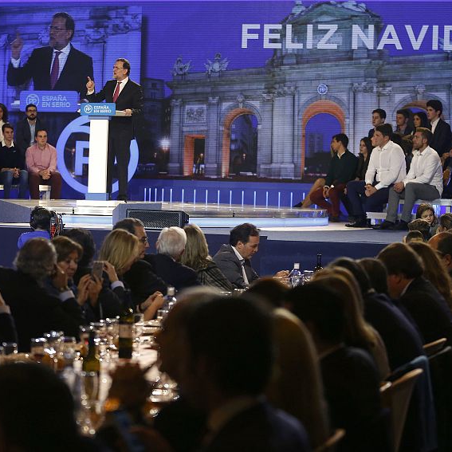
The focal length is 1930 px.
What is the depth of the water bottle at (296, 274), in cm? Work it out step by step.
Opposite edges: (294, 262), (297, 286)
True size ~ 13.3 cm
Apparent size = sqrt((297 - 294)**2 + (286 - 262)**2) = 24 px
Depth = focal length * true size / apparent size = 1930 * 13.3 / 24 = 1069.5 cm
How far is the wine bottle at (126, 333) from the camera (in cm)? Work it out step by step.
Opposite edges: (127, 311), (126, 360)
True size ~ 17.5 cm
Apparent size = sqrt((127 - 126)**2 + (360 - 311)**2) = 49 px
Depth = focal length * true size / apparent size = 1930 * 17.5 / 49 = 689.3 cm
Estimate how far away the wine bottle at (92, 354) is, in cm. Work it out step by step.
Opposite edges: (91, 328), (87, 372)
True size ~ 14.9 cm
Apparent size = sqrt((91 - 87)**2 + (372 - 328)**2) = 44 px
Depth = focal length * true size / apparent size = 1930 * 14.9 / 44 = 653.6 cm
